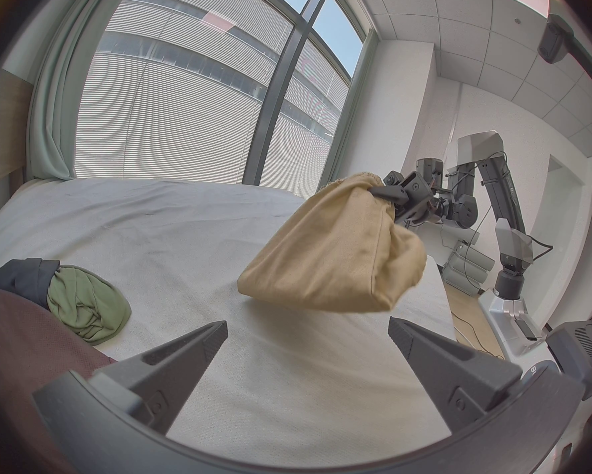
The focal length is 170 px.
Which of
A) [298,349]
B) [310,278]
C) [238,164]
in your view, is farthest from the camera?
[238,164]

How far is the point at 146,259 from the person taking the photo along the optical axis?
0.897 feet

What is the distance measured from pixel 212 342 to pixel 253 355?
6.29 inches

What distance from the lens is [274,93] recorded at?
3.884 ft

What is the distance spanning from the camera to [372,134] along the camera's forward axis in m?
1.767

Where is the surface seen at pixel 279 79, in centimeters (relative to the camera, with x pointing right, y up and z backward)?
(-15.2, 132.7, -113.5)

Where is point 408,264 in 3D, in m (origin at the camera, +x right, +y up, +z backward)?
(0.100, -0.025, -0.135)

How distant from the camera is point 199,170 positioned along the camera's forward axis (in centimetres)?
115.1

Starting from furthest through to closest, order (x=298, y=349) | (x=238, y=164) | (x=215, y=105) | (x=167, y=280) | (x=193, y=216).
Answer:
(x=238, y=164) > (x=215, y=105) > (x=193, y=216) > (x=167, y=280) > (x=298, y=349)

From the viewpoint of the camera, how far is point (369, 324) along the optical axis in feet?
0.995

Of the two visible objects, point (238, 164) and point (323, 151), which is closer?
point (238, 164)

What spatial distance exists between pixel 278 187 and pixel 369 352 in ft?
5.549

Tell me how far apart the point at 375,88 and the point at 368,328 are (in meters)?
2.579

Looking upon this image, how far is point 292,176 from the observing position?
5.968 feet

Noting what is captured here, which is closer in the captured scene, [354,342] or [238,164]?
[354,342]

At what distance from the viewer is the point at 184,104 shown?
2.733 feet

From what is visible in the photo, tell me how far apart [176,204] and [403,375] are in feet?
2.604

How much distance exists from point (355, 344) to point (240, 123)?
157.0cm

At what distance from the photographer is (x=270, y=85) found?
118.5 cm

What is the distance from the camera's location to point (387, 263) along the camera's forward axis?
14.5 cm

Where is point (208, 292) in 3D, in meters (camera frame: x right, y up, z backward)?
(-0.148, -0.093, -0.268)

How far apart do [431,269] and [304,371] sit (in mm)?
863

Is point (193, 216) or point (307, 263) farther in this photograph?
point (193, 216)
